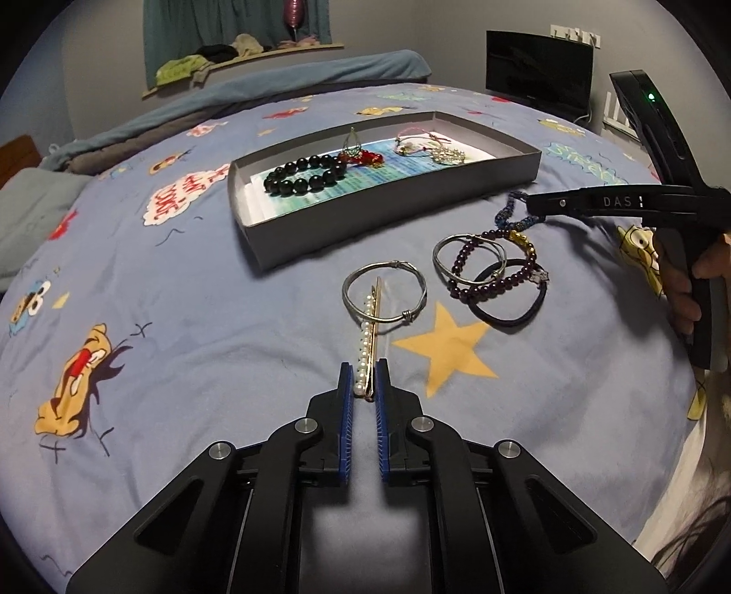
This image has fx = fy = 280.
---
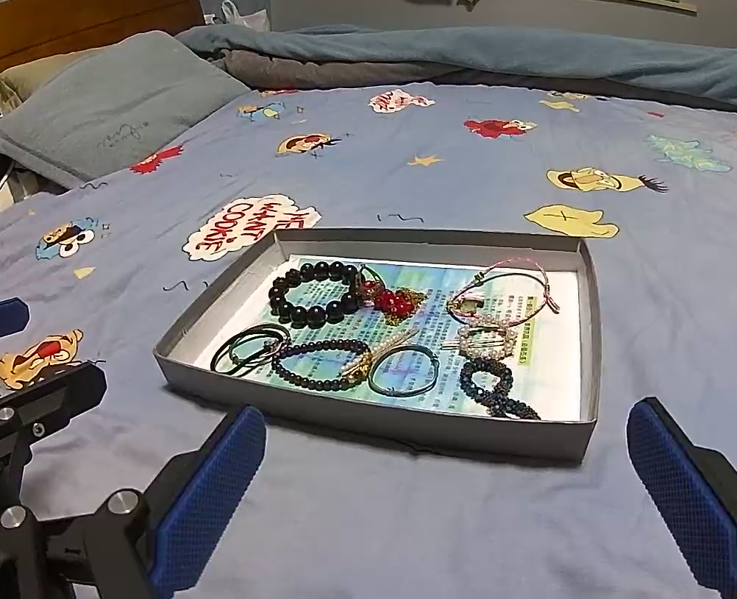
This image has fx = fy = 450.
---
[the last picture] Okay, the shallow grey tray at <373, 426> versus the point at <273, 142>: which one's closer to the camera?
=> the shallow grey tray at <373, 426>
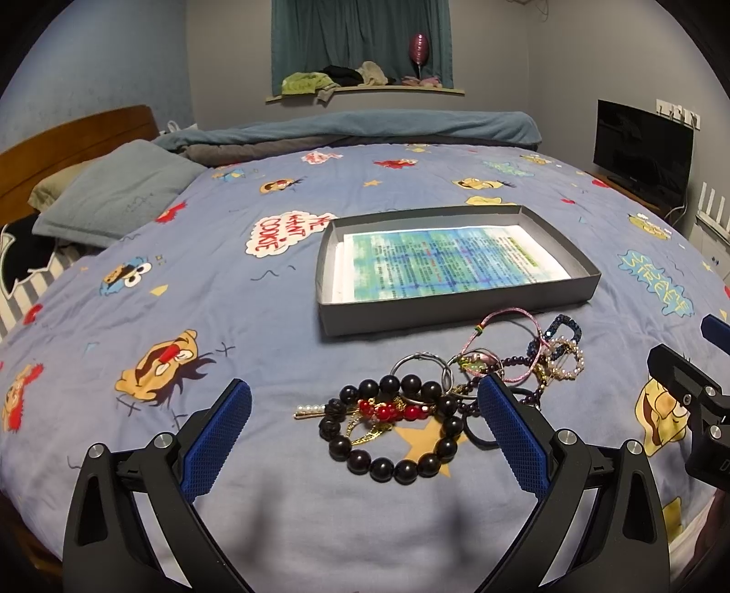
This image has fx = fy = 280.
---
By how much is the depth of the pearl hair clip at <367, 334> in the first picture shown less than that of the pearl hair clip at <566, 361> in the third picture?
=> 2.0 in
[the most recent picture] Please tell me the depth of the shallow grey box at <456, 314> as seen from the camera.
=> 9.3 in
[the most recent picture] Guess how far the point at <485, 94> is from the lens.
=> 69.6 in
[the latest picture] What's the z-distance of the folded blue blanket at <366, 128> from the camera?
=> 40.5 in
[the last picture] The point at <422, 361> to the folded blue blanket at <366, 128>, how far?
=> 44.3 in
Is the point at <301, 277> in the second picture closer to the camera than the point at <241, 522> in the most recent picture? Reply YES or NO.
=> NO
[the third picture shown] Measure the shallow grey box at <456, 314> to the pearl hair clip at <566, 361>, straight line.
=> 4.3 in
